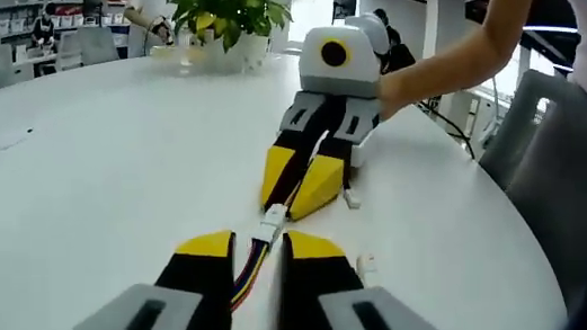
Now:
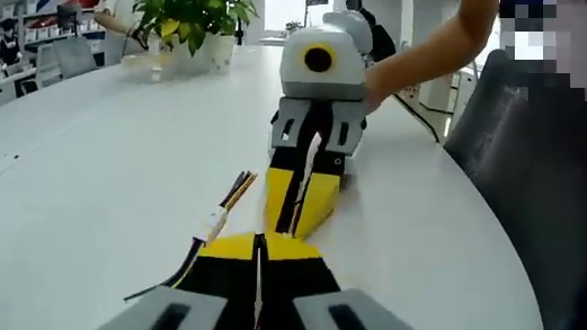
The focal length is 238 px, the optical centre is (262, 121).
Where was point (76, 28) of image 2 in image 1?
[100, 20]
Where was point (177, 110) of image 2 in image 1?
[211, 104]
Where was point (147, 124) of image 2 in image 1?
[178, 114]
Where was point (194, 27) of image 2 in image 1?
[230, 24]
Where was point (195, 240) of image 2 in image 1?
[251, 245]
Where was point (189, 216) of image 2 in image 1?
[238, 216]
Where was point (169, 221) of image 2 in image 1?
[213, 220]
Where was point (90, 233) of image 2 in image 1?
[110, 227]
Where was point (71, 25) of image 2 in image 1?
[96, 16]
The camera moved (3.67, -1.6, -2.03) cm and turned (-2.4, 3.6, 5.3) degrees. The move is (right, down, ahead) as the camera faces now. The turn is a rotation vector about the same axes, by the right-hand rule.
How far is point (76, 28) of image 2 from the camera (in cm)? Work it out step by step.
Same point in image 1: (100, 20)
Lens distortion: too large to triangulate
Depth by eye ≈ 294.6 cm
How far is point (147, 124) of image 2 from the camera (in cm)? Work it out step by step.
Same point in image 1: (178, 114)
Lens distortion: too large to triangulate
Depth by eye ≈ 33.0 cm
